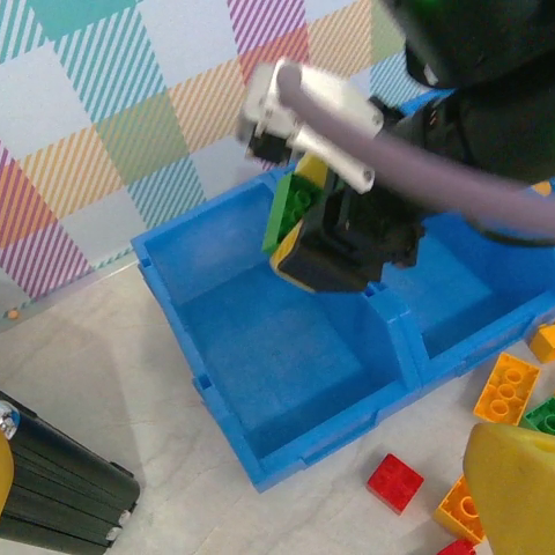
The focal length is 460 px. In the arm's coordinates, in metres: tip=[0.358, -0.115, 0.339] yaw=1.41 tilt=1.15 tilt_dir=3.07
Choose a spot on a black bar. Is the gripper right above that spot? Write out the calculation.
Black bar: at (31, 468)
Spot straight below the gripper: below the image
Gap right in the image ≈ -0.150 m
Gap up in the image ≈ 0.051 m
Image right, in the arm's axes = (cos(yaw), sin(yaw)) = (cos(1.41), sin(1.41)) = (0.160, 0.987)
Image up, in the arm's axes = (-sin(yaw), cos(yaw)) = (-0.987, 0.160)
Move = gap right * image right + gap up * image up = -0.150 * (0.160, 0.987) + 0.051 * (-0.987, 0.160) = (-0.074, -0.140) m
New position = tip + move = (0.358, -0.115) + (-0.074, -0.140) = (0.284, -0.255) m
Distance to move = sqrt((-0.074)^2 + (-0.140)^2) = 0.158 m
Lined up (within 0.02 m)? 0.158 >= 0.02, so no
